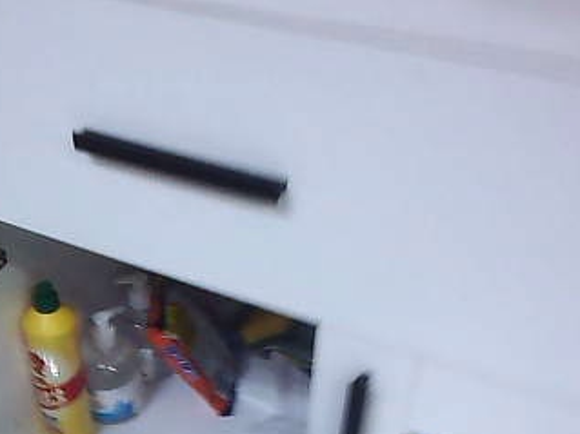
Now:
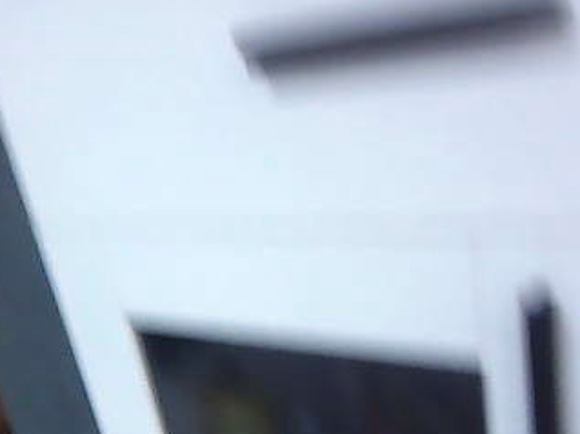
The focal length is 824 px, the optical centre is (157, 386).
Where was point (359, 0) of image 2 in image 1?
[159, 139]
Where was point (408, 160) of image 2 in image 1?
[184, 243]
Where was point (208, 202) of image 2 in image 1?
[38, 219]
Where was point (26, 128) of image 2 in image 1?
out of view
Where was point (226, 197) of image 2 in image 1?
[53, 221]
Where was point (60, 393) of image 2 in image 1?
out of view
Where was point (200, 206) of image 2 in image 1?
[32, 219]
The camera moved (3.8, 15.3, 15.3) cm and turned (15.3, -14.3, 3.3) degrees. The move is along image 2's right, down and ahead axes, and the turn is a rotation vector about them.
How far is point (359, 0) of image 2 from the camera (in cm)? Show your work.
Same point in image 1: (159, 139)
Lens distortion: small
Without the rotation = (159, 139) rotated by (-15.3, 14.3, -3.3) degrees = (358, 358)
Parallax in y = 358 - 0 = 358 px
Pixels from centre = 358 - 386 = -28 px
Depth = (focal length × move down - pixels from centre × move ahead) / parallax = (824 × 15.3 - (-28) × 15.3) / 358 = (12607.2 - (-428.4)) / 358 = 13035.6 / 358 = 36.4 cm
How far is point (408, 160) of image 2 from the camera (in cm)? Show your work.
Same point in image 1: (184, 243)
Lens distortion: small
Without the rotation = (184, 243) rotated by (-15.3, 14.3, -3.3) degrees = (393, 457)
Parallax in y = 457 - 160 = 297 px
Pixels from centre = 457 - 386 = 71 px
Depth = (focal length × move down - pixels from centre × move ahead) / parallax = (824 × 15.3 - 71 × 15.3) / 297 = (12607.2 - 1086.3) / 297 = 11520.9 / 297 = 38.8 cm
